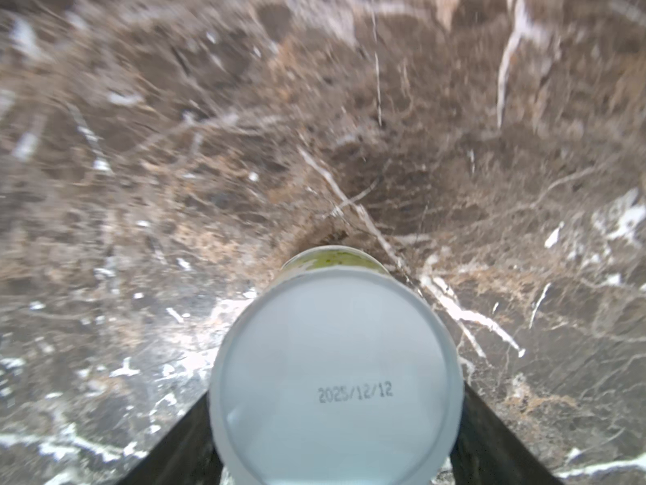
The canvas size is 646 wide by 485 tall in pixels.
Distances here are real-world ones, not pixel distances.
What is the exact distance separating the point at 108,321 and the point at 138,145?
0.09m

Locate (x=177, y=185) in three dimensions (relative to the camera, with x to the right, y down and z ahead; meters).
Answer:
(-0.073, -0.027, 0.143)

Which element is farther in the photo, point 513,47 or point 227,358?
point 513,47

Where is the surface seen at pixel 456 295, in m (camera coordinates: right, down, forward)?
(0.078, 0.029, 0.154)

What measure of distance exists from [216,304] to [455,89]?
166 millimetres

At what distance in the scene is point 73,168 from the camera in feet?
0.46

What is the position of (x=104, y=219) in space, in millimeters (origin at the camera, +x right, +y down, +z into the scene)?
(-110, -11, 145)

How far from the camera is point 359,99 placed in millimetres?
137

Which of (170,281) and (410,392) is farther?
(170,281)

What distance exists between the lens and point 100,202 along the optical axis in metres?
0.14

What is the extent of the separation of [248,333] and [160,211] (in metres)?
0.10

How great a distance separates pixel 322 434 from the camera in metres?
0.07

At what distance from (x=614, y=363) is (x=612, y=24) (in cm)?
18.5

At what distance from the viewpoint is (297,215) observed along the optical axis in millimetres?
146

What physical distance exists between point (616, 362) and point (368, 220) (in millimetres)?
183

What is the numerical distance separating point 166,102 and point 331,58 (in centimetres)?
8.3

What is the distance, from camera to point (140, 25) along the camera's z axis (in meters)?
0.13

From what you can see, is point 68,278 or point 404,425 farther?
point 68,278

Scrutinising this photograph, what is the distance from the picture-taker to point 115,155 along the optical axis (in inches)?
5.53

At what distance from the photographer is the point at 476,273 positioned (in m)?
0.15

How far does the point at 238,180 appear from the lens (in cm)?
14.3
